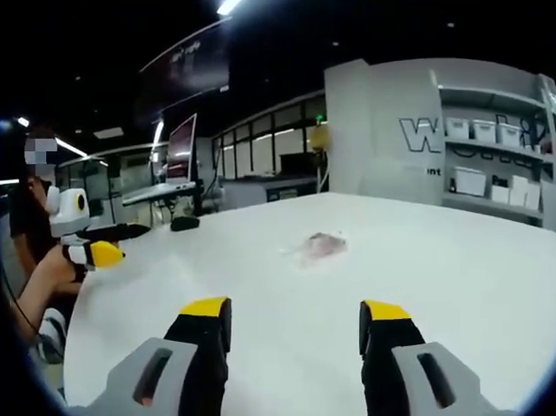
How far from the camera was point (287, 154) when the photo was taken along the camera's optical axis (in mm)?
3937

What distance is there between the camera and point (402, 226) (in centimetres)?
47.4

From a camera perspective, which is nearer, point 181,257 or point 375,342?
point 375,342

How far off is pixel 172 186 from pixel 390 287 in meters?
0.685

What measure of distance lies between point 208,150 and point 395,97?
4.953 metres

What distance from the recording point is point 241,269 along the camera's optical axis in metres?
0.310

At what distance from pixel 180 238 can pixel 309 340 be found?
0.426 meters

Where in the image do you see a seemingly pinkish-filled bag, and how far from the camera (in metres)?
(319, 246), 0.380 metres

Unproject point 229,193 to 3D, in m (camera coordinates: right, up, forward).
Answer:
(-0.769, 0.229, 2.927)

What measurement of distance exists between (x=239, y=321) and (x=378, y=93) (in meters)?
3.073

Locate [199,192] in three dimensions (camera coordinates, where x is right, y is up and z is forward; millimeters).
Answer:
(-346, 69, 797)

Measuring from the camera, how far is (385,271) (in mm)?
265

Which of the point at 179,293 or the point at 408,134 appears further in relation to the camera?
the point at 408,134

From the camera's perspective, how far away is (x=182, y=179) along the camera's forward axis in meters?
0.627

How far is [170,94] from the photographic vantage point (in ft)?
1.875

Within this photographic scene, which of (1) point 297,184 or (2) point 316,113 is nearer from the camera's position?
(1) point 297,184

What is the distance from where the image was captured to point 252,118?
479.6cm

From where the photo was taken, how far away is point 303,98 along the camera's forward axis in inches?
141.48
